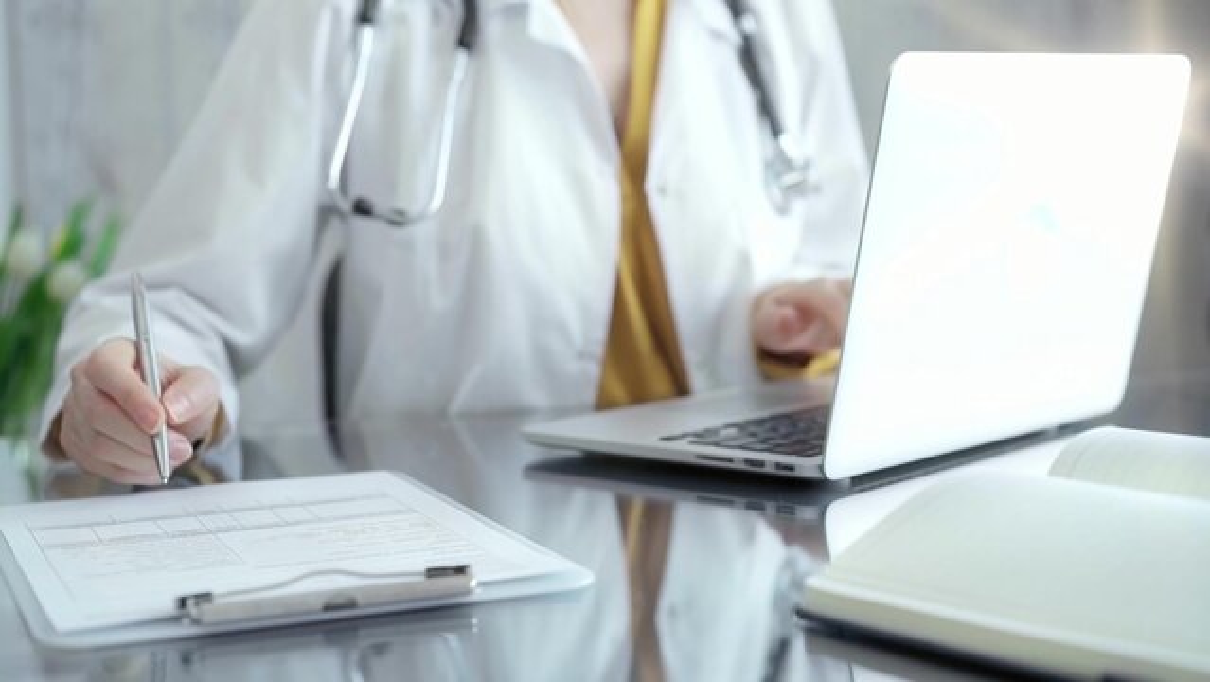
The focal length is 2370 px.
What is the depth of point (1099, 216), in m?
1.35
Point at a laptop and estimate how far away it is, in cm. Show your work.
Location: (962, 275)
Opposite edges: (735, 468), (1184, 76)
Span in the image = √((1184 − 735)² + (468 − 76)²) = 596 px
Actual span ≈ 32.5 cm
Depth = focal length × actual span ÷ span in the image = 2370 × 32.5 ÷ 596 = 129.2 cm
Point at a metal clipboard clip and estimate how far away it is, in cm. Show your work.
Location: (324, 599)
Opposite edges: (177, 610), (472, 580)
Span in the image = √((472 − 177)² + (610 − 580)²) = 297 px
Actual span ≈ 13.4 cm
Depth = focal length × actual span ÷ span in the image = 2370 × 13.4 ÷ 297 = 106.9 cm
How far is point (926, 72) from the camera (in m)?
1.17
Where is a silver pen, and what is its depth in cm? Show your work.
Location: (150, 368)
Opposite edges: (135, 273), (167, 482)
Span in the image = √((167 − 135)² + (482 − 273)²) = 211 px
Actual span ≈ 12.0 cm
Depth = focal length × actual span ÷ span in the image = 2370 × 12.0 ÷ 211 = 134.8 cm
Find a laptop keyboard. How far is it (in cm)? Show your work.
Location: (767, 434)
Opposite edges: (663, 440), (826, 429)
Span in the image = √((826 − 663)² + (440 − 429)²) = 163 px
Actual span ≈ 9.8 cm
Depth = focal length × actual span ÷ span in the image = 2370 × 9.8 ÷ 163 = 142.5 cm
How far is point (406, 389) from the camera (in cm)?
182.1
